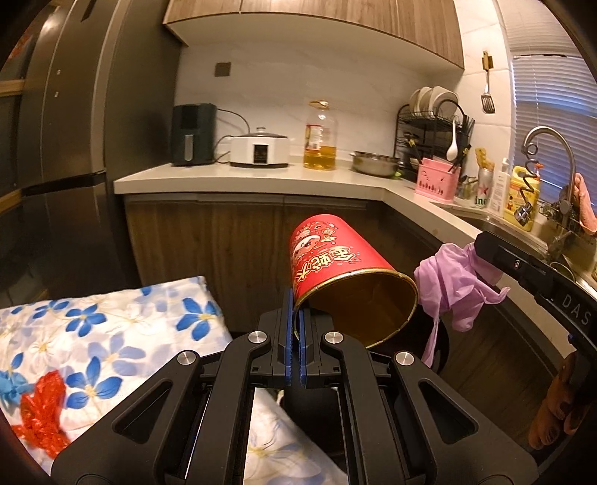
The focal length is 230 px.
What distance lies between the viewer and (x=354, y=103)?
1105 millimetres

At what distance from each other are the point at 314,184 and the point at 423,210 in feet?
1.140

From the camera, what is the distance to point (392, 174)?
1.052m

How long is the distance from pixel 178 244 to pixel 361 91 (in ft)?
4.031

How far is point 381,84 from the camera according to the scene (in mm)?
1058

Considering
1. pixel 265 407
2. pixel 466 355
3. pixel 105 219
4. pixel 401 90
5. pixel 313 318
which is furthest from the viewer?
pixel 401 90

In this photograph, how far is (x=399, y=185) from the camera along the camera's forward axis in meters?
0.836

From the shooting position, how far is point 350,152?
1.216 m

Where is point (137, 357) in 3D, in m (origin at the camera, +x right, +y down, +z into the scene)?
(-0.227, 0.172, 0.232)

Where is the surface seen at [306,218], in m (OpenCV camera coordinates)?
(0.034, -0.066, 0.764)

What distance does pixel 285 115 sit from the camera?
110.2 centimetres

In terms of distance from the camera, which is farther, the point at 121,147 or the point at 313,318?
the point at 121,147

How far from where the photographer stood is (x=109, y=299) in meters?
0.325

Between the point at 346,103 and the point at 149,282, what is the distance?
1348 mm

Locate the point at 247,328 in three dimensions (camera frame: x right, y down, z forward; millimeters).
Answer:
(-218, 409, 950)

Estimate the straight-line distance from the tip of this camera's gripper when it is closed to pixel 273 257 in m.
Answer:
0.687

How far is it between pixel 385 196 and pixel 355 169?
0.459 meters

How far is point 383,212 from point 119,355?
2.703 ft

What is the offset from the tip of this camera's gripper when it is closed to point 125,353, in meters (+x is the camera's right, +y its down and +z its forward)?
(-0.247, 0.135, 0.097)

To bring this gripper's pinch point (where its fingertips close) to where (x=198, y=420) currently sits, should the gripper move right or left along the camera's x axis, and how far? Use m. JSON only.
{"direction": "left", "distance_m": 0.030}

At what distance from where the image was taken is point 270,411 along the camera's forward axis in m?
0.211

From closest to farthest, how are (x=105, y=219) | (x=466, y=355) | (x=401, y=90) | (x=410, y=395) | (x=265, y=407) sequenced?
(x=410, y=395), (x=265, y=407), (x=466, y=355), (x=105, y=219), (x=401, y=90)

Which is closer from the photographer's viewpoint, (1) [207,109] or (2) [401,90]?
(1) [207,109]

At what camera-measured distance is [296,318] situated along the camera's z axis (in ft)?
0.316

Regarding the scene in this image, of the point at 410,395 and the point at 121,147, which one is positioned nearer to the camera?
the point at 410,395

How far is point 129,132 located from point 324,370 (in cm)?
99.8

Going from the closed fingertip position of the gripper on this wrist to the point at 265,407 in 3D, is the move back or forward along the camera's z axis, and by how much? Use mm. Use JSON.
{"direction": "forward", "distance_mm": 86}
